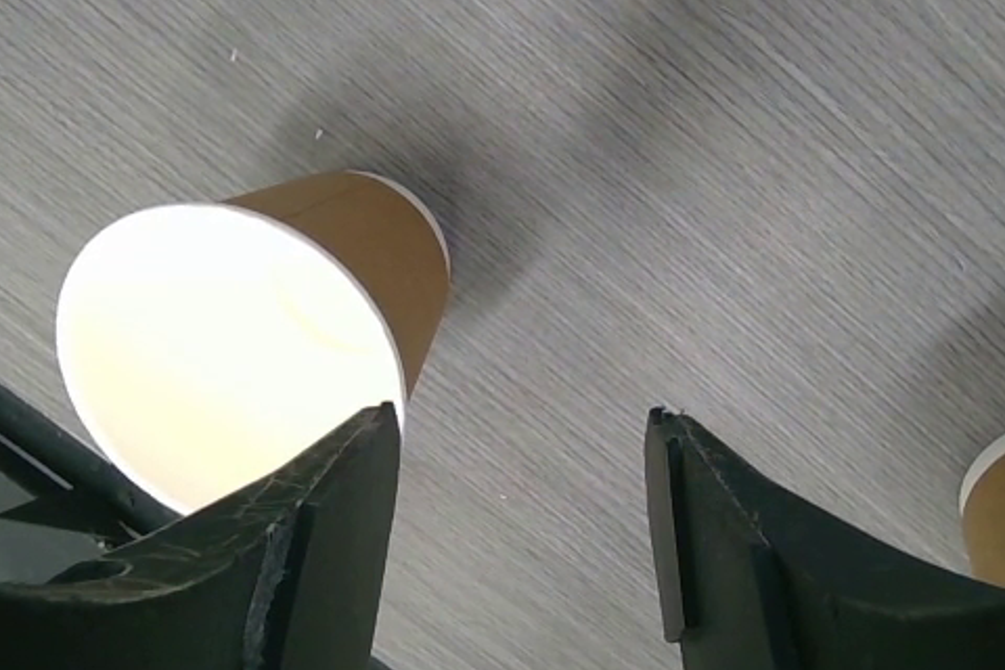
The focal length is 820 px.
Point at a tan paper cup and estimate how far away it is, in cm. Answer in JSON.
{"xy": [227, 329], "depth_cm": 18.6}
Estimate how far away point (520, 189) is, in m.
0.258
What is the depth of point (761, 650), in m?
0.081
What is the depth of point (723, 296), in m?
0.262
